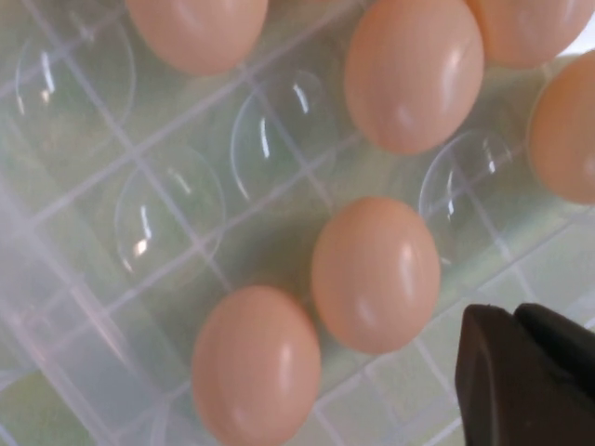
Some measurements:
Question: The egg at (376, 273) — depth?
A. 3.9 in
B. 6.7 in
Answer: B. 6.7 in

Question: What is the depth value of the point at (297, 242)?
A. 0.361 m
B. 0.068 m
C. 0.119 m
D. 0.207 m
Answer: D. 0.207 m

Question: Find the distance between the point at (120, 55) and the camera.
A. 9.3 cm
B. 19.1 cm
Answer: B. 19.1 cm

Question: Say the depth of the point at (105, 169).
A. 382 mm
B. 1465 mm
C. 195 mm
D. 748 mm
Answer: C. 195 mm

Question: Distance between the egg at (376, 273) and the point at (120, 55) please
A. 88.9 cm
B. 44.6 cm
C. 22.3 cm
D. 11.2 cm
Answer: D. 11.2 cm

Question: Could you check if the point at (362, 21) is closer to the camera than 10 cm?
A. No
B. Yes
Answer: A. No

